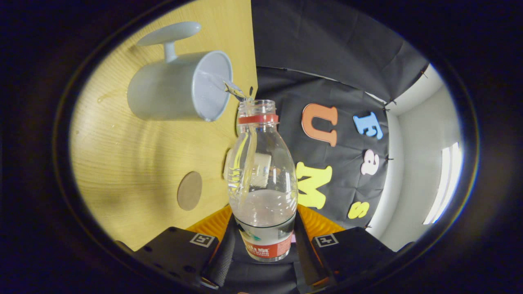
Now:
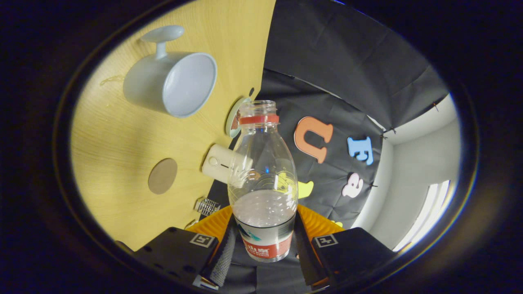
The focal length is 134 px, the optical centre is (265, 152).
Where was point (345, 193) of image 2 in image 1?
[364, 172]
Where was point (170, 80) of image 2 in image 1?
[193, 82]
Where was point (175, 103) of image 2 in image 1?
[203, 106]
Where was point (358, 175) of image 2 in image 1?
[372, 151]
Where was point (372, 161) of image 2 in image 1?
[381, 135]
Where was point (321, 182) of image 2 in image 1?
[339, 165]
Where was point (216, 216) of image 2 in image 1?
on the gripper
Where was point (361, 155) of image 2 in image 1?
[370, 131]
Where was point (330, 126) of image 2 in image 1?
[333, 109]
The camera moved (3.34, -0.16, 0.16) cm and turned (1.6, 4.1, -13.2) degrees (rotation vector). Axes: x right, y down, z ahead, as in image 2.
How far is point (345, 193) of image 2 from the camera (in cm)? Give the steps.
In image 1: (364, 172)
Lens distortion: too large to triangulate
Estimated depth ≈ 96.5 cm
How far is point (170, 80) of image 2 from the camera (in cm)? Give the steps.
In image 1: (193, 82)
Lens distortion: too large to triangulate
Estimated depth ≈ 6.8 cm
